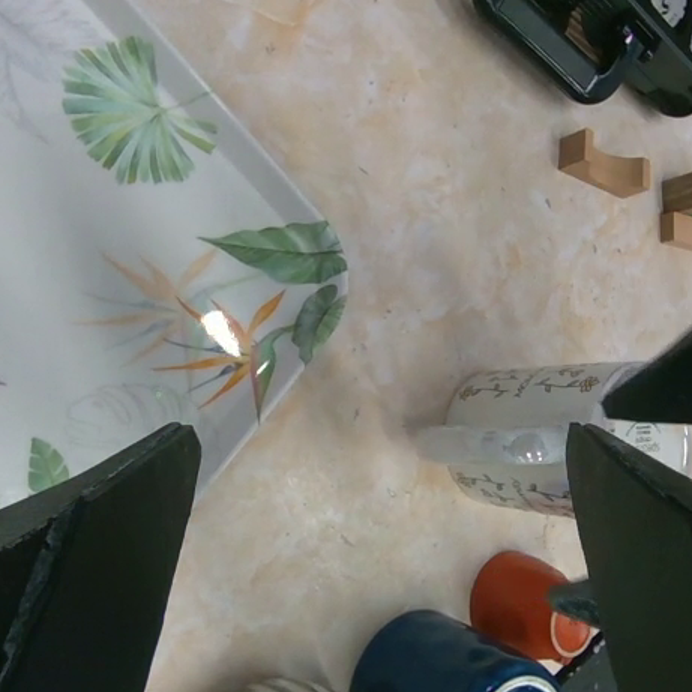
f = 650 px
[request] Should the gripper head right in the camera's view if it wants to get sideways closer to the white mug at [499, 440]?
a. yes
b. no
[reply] a
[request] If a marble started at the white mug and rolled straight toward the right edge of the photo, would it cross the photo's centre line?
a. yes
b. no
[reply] b
